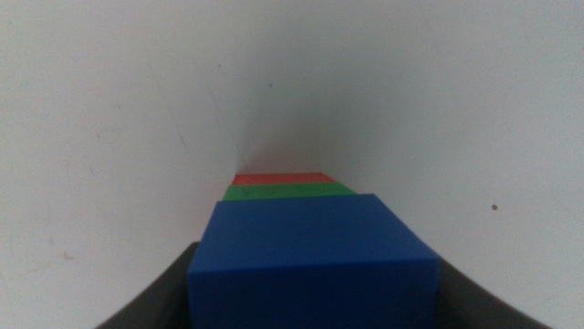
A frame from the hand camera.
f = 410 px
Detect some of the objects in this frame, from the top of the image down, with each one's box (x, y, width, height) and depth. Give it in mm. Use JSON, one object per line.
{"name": "red block", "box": [232, 173, 103, 12], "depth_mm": 217}
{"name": "green block", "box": [223, 182, 133, 19], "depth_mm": 179}

